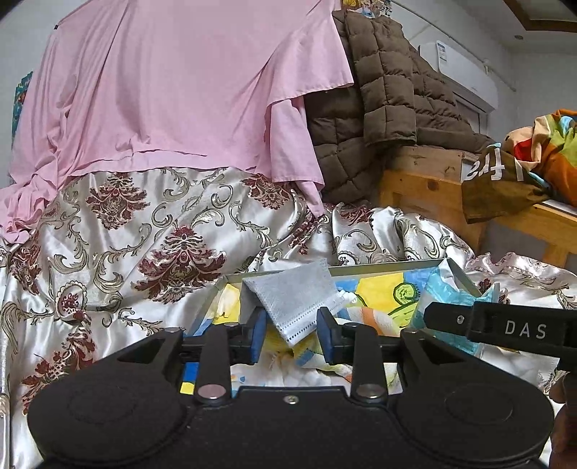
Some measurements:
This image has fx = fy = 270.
Between the point at [214, 268] and the point at [250, 154], the one that lies farther from the camera is the point at [250, 154].
Comparing the point at [243, 353] with the point at [65, 282], the object at greater depth is the point at [65, 282].
Depth-wise, of the point at [492, 317] and the point at [102, 94], the nearer is the point at [492, 317].
The camera depth at the point at [131, 429] is 0.04 metres.
The distance from the point at [492, 317] to the point at [214, 268] is 0.42 metres.
The distance separating the point at [243, 353] and the point at [131, 429] is roughly 0.06 metres.
A string stretched from the point at [250, 154] to the point at [65, 282] would measure 0.69 metres.
